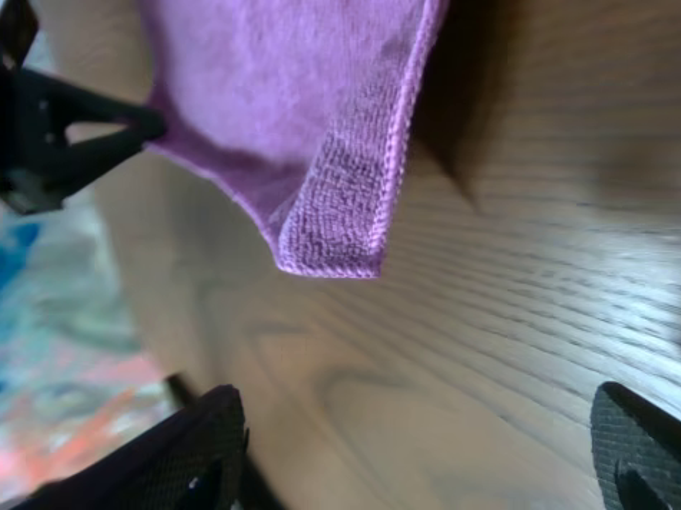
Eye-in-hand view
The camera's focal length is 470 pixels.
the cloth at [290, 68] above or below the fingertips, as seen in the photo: above
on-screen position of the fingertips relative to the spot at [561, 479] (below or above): above
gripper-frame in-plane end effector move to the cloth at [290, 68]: 0.049 m to the left, 0.060 m up
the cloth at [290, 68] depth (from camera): 0.185 m
